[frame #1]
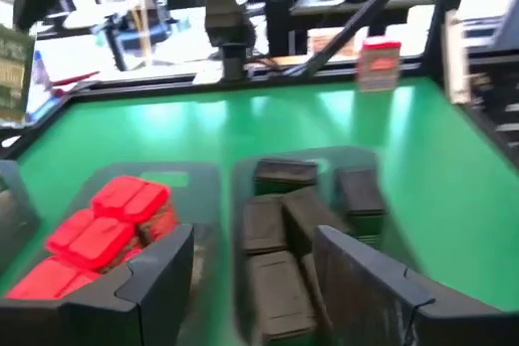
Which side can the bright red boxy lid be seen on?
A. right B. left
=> B
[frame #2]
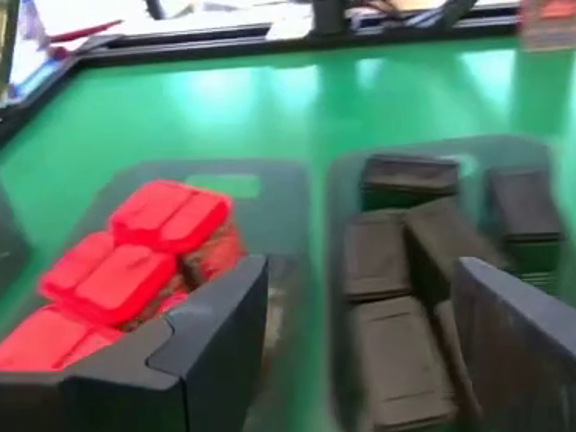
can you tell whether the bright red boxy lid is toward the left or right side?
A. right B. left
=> B
